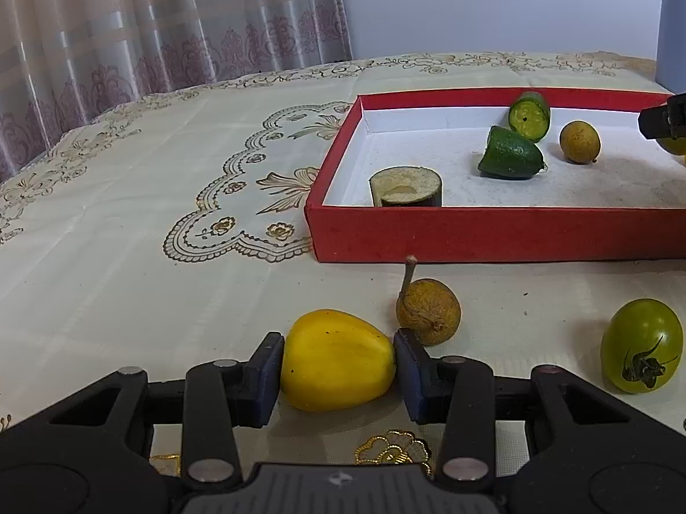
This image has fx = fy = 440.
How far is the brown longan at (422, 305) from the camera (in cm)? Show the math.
Actual span ≈ 2.8 cm
Edges: (401, 287), (455, 333)
Span in the image = sqrt((455 - 401)^2 + (333 - 287)^2) = 71 px
Depth = focal length * actual span / span in the image = 440 * 2.8 / 71 = 17.4 cm
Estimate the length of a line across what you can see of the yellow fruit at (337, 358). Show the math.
Actual span ≈ 3.3 cm
Edges: (337, 311), (337, 409)
Span in the image = 409 - 311 = 98 px
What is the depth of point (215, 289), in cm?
22.2
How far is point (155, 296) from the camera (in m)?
0.223
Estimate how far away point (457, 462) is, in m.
0.063
